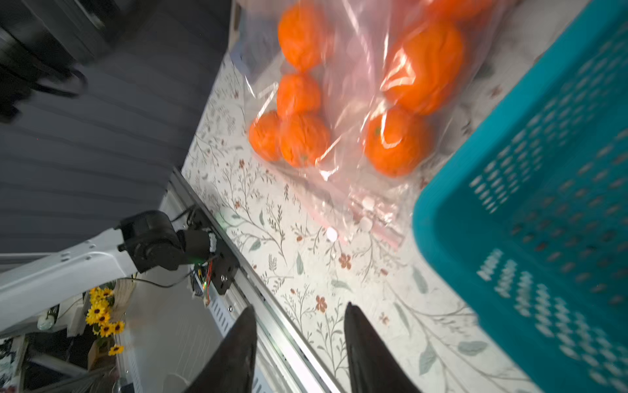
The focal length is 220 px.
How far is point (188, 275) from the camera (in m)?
0.487
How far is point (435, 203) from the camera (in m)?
0.136
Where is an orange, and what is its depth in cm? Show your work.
Position in the image: (400, 142)
Edges: (376, 117), (417, 165)
Size in pixels = √((417 − 376)² + (165 − 117)²) = 63 px
Real size ≈ 5.8 cm
Depth = focal length × real size / size in pixels = 220 × 5.8 / 63 = 20.3 cm
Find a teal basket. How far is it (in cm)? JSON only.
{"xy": [520, 218], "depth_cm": 18.3}
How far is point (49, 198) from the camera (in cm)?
50.1
